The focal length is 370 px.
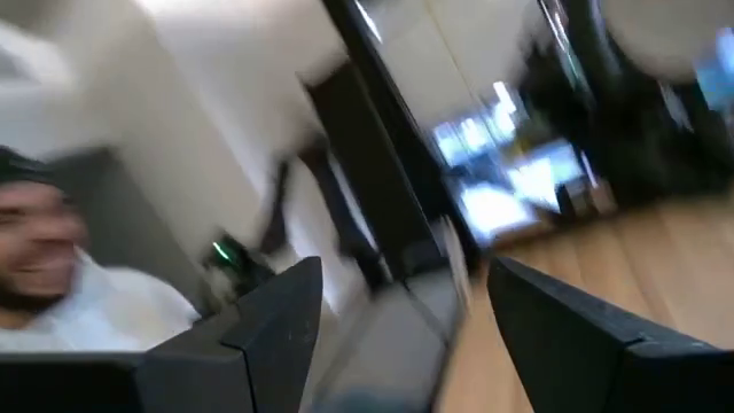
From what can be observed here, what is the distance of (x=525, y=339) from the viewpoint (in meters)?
0.084

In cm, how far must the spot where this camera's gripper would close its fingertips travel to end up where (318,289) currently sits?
2.8

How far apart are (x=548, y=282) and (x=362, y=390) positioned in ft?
1.885

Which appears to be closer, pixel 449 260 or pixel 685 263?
pixel 685 263

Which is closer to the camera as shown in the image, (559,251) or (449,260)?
(559,251)

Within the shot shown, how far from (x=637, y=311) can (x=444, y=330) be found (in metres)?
0.275

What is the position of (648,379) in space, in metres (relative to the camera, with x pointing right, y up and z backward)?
(0.039, -0.024, -0.051)

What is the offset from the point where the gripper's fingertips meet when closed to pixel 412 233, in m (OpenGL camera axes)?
(0.079, -0.038, -0.731)

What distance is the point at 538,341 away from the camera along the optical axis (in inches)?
3.13

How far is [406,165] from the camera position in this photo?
774mm

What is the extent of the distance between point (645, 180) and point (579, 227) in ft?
0.413

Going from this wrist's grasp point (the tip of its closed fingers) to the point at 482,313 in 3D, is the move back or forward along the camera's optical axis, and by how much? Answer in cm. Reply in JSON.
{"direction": "forward", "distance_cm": 49.1}

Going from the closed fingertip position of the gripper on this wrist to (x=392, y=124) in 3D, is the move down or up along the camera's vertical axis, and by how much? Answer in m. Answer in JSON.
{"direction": "up", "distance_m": 0.187}

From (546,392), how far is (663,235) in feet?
1.931

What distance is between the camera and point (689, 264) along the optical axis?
454 mm

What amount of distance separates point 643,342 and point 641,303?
0.484m

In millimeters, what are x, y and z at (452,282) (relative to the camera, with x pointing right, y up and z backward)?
(158, -148, -740)

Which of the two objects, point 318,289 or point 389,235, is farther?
point 389,235

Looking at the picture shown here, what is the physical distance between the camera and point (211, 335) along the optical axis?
0.205 feet

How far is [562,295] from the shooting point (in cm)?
7.7

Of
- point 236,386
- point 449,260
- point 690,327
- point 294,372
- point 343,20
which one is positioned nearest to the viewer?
point 236,386

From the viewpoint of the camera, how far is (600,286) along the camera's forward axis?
1.658 ft

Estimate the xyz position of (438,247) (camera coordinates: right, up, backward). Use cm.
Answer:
(14.4, -8.5, -81.6)

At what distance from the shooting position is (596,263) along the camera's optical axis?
1.816 ft

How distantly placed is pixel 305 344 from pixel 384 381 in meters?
0.544

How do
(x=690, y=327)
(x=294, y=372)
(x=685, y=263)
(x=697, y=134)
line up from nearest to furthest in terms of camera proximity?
(x=294, y=372)
(x=690, y=327)
(x=685, y=263)
(x=697, y=134)

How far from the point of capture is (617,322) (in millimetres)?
65
